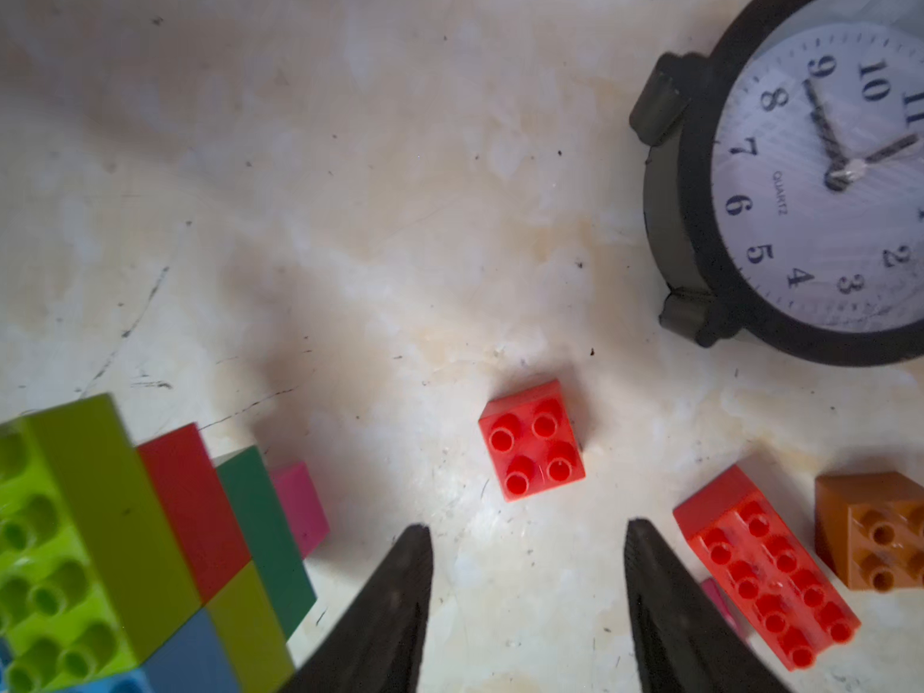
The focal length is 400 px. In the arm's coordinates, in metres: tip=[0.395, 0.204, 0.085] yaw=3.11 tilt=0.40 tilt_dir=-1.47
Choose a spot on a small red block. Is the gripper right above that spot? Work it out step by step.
Small red block: pixel (532, 439)
Spot straight below the gripper: (532, 474)
Offset right in the picture ~ 0.000 m
Offset up in the picture ~ 0.010 m
Picture right, in the arm's axes = (cos(yaw), sin(yaw)) = (cos(3.11), sin(3.11)) = (-1.000, 0.032)
Picture up, in the arm's axes = (-sin(yaw), cos(yaw)) = (-0.032, -1.000)
Move = offset right * picture right + offset up * picture up = 0.000 * (-1.000, 0.032) + 0.010 * (-0.032, -1.000) = (0.000, -0.010) m
New position = tip + move = (0.395, 0.204) + (0.000, -0.010) = (0.395, 0.194) m
Length of the move = sqrt(0.000**2 + (-0.010)**2) = 0.010 m
Lined up (within 0.02 m)? 0.010 < 0.02, so yes
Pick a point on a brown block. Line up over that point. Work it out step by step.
Brown block: pixel (880, 530)
Spot straight below the gripper: (532, 474)
Offset right in the picture ~ 0.123 m
Offset up in the picture ~ -0.017 m
Picture right, in the arm's axes = (cos(yaw), sin(yaw)) = (cos(3.11), sin(3.11)) = (-1.000, 0.032)
Picture up, in the arm's axes = (-sin(yaw), cos(yaw)) = (-0.032, -1.000)
Move = offset right * picture right + offset up * picture up = 0.123 * (-1.000, 0.032) + (-0.017) * (-0.032, -1.000) = (-0.122, 0.021) m
New position = tip + move = (0.395, 0.204) + (-0.122, 0.021) = (0.273, 0.225) m
Length of the move = sqrt((-0.122)**2 + 0.021**2) = 0.124 m
Already lined up (within 0.02 m)? 0.124 >= 0.02, so no
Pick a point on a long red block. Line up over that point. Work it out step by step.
Long red block: pixel (763, 567)
Spot straight below the gripper: (532, 474)
Offset right in the picture ~ 0.084 m
Offset up in the picture ~ -0.032 m
Picture right, in the arm's axes = (cos(yaw), sin(yaw)) = (cos(3.11), sin(3.11)) = (-1.000, 0.032)
Picture up, in the arm's axes = (-sin(yaw), cos(yaw)) = (-0.032, -1.000)
Move = offset right * picture right + offset up * picture up = 0.084 * (-1.000, 0.032) + (-0.032) * (-0.032, -1.000) = (-0.083, 0.035) m
New position = tip + move = (0.395, 0.204) + (-0.083, 0.035) = (0.312, 0.239) m
Length of the move = sqrt((-0.083)**2 + 0.035**2) = 0.090 m
Already lined up (within 0.02 m)? 0.090 >= 0.02, so no
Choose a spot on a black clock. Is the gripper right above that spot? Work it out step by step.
Black clock: pixel (874, 165)
Spot straight below the gripper: (532, 474)
Offset right in the picture ~ 0.102 m
Offset up in the picture ~ 0.095 m
Picture right, in the arm's axes = (cos(yaw), sin(yaw)) = (cos(3.11), sin(3.11)) = (-1.000, 0.032)
Picture up, in the arm's axes = (-sin(yaw), cos(yaw)) = (-0.032, -1.000)
Move = offset right * picture right + offset up * picture up = 0.102 * (-1.000, 0.032) + 0.095 * (-0.032, -1.000) = (-0.105, -0.092) m
New position = tip + move = (0.395, 0.204) + (-0.105, -0.092) = (0.290, 0.112) m
Length of the move = sqrt((-0.105)**2 + (-0.092)**2) = 0.140 m
Lined up (within 0.02 m)? 0.140 >= 0.02, so no
